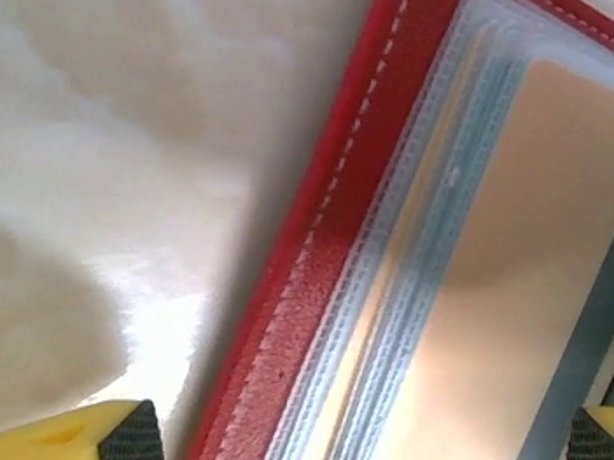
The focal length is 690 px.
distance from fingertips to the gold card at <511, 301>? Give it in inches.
Around 1.5 in, I'd say.
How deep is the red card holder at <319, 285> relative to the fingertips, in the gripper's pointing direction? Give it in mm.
About 19 mm along the axis.
